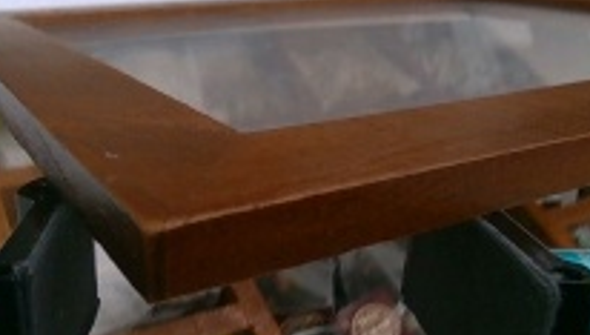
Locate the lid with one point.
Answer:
(279, 173)

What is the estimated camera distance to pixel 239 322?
175mm

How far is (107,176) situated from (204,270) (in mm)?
16

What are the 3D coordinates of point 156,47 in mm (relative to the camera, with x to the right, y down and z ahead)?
(-52, -44, 228)

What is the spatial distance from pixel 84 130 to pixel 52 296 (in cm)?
2.3

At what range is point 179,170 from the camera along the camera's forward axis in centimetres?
7.1

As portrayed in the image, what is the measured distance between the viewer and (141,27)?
0.780ft

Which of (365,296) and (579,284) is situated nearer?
(579,284)

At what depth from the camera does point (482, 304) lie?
0.275 ft

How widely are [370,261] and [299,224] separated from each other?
0.139 m

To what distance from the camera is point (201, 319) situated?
0.174m

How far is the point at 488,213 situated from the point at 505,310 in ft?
0.045

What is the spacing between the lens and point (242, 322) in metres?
0.176

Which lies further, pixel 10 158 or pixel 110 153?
pixel 10 158

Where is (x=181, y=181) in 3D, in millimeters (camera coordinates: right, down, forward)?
(-13, 2, 69)

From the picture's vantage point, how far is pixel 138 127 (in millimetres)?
84

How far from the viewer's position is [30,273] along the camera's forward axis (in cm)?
6.6
